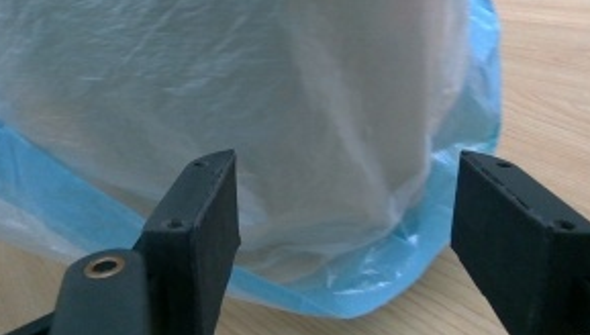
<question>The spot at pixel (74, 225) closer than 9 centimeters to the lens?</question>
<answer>No</answer>
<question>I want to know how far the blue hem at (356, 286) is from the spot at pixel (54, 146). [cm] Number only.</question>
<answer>10.8</answer>
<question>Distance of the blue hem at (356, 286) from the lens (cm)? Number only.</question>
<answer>16.2</answer>
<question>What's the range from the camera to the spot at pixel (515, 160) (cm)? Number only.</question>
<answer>23.3</answer>
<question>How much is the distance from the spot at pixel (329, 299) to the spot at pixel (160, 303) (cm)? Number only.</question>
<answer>9.7</answer>
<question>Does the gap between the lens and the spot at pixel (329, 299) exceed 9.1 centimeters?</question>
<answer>Yes</answer>
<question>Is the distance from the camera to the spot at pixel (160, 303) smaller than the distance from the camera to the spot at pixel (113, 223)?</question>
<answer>Yes</answer>
